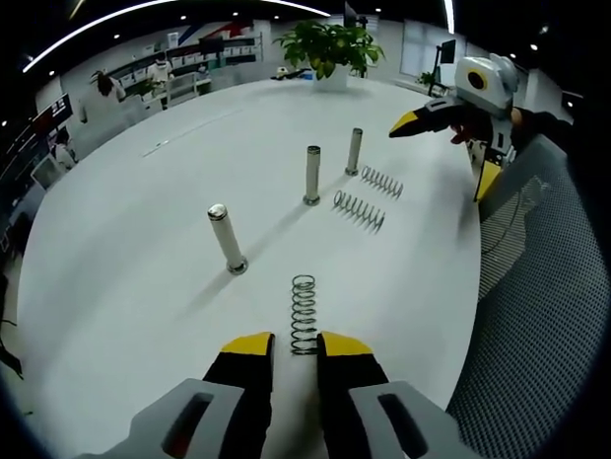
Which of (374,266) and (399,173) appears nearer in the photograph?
(374,266)

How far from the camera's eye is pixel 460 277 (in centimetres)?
14.7

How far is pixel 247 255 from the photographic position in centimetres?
16.3

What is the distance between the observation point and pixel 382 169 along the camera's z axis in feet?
0.86

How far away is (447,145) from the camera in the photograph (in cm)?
37.7

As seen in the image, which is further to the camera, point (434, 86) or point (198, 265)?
point (434, 86)

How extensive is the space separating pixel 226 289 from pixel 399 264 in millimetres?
139

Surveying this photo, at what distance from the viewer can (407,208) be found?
0.21 meters

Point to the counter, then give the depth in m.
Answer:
[138,289], 0.133 m

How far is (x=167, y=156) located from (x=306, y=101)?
17.23 inches

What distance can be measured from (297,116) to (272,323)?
431mm

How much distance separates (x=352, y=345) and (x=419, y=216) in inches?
6.50

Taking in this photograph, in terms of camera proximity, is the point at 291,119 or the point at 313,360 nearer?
the point at 313,360

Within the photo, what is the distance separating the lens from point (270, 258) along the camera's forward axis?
0.531ft

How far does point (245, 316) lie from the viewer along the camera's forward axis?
12.8 centimetres

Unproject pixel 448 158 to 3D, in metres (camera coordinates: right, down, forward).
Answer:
(0.282, -0.142, 0.322)

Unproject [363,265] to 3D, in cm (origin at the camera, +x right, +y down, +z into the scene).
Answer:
(4.6, 2.8, 15.8)

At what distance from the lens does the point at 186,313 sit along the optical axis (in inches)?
4.93
